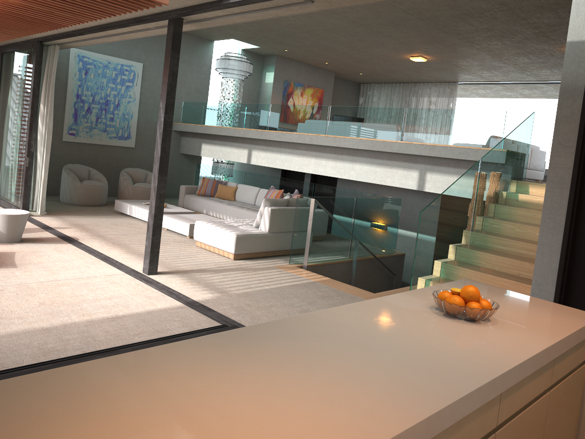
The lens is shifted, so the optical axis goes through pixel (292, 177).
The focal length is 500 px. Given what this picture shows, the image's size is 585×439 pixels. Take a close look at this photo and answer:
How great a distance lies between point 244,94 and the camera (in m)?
14.6

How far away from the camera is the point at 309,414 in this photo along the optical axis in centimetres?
138

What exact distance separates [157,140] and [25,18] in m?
2.07

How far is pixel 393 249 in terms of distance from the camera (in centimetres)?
906

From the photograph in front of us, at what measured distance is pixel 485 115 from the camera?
24.6 feet

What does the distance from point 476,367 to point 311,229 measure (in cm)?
557

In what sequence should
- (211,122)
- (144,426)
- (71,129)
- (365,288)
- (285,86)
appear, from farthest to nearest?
1. (285,86)
2. (211,122)
3. (71,129)
4. (365,288)
5. (144,426)

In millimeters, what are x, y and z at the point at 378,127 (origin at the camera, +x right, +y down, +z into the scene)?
(1503, -872, 8823)

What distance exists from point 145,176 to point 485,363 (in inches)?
416

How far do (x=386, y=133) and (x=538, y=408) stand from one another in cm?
672

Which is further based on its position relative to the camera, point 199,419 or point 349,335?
point 349,335

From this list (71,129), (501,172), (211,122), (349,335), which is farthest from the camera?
(211,122)

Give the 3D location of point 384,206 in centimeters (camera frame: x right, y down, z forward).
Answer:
(159, 51, 869)

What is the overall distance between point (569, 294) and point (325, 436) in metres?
3.69

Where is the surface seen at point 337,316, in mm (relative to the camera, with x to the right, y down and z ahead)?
(203, 623, 2259)

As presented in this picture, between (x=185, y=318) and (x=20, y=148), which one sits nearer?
(x=185, y=318)

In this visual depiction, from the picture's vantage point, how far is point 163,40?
41.4 ft

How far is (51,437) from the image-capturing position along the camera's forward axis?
1150 millimetres

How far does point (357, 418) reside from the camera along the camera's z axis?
1396mm

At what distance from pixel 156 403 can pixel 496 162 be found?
614cm

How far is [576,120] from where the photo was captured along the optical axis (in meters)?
4.11

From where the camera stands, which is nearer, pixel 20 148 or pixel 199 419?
pixel 199 419

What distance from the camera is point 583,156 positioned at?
13.4 feet
